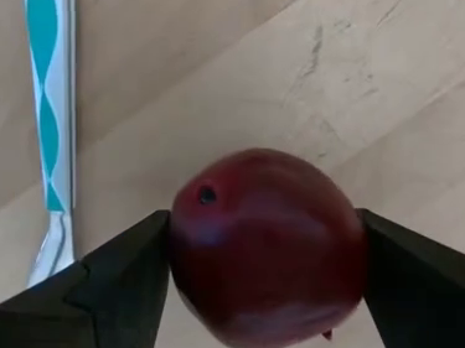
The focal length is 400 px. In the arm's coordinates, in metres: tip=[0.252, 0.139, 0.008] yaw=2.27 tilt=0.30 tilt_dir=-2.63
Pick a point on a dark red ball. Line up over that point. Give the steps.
Dark red ball: at (265, 248)
Going straight down, the gripper lands at: (258, 225)
Gap right in the image ~ -0.002 m
Gap up in the image ~ 0.002 m
Image right, in the arm's axes = (cos(yaw), sin(yaw)) = (cos(2.27), sin(2.27)) = (-0.644, 0.765)
Image up, in the arm's axes = (-sin(yaw), cos(yaw)) = (-0.765, -0.644)
Move = gap right * image right + gap up * image up = -0.002 * (-0.644, 0.765) + 0.002 * (-0.765, -0.644) = (0.000, -0.003) m
Goal = tip + move = (0.252, 0.139) + (0.000, -0.003) = (0.252, 0.136) m
Distance to move = sqrt(0.000**2 + (-0.003)**2) = 0.003 m
Lined up before the move (within 0.02 m)? 0.003 < 0.02, so yes
